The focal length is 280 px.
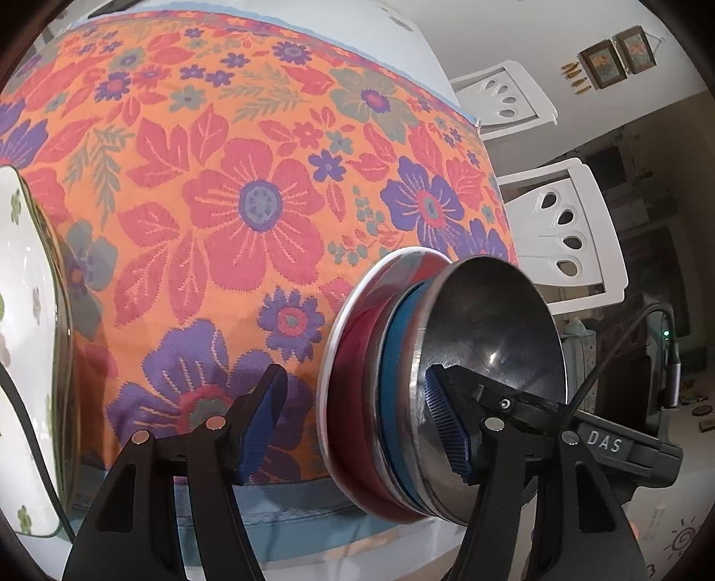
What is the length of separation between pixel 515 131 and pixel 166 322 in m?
0.802

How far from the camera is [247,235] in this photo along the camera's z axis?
0.155 metres

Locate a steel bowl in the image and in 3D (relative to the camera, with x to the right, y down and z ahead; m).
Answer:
(496, 339), at (0.096, 0.028, 0.166)

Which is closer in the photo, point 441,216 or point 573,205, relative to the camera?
point 441,216

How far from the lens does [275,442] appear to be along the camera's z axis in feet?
0.445

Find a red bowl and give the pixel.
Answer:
(357, 352)

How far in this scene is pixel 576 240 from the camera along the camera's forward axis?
46.2cm

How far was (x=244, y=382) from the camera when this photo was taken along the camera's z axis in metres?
0.135

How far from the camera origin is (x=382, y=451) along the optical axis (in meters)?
0.093

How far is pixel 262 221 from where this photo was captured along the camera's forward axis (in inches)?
6.35

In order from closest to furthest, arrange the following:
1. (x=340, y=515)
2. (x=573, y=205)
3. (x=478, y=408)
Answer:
(x=478, y=408) < (x=340, y=515) < (x=573, y=205)

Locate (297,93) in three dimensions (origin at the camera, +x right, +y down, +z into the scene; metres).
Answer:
(-0.053, -0.191, 0.200)

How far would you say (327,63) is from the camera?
235mm

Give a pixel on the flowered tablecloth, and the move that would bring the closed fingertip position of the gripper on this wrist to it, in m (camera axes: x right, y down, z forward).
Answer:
(250,201), offset (-0.066, -0.097, 0.029)

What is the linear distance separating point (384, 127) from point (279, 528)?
1.170 feet

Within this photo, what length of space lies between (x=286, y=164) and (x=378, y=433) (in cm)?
18.0

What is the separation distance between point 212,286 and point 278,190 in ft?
0.260

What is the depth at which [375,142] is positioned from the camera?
0.234 meters

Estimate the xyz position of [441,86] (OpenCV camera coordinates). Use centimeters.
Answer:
(17.5, -42.4, 40.9)

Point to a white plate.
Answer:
[27, 335]

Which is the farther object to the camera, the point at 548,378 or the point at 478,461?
the point at 548,378

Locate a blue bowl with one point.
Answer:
[399, 357]
